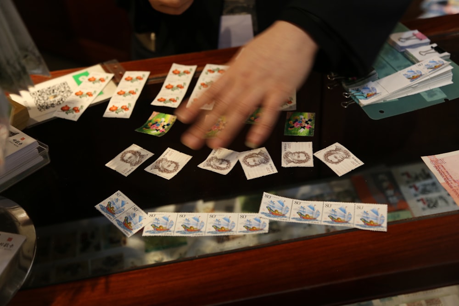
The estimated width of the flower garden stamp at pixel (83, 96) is 3.2 centimeters.
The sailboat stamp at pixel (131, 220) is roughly 4.0 centimeters across.
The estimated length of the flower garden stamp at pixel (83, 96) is 10.1 centimeters.
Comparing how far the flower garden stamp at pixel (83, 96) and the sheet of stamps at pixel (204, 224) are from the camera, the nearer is the sheet of stamps.
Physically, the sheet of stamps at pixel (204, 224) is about 15.0 centimeters in length.
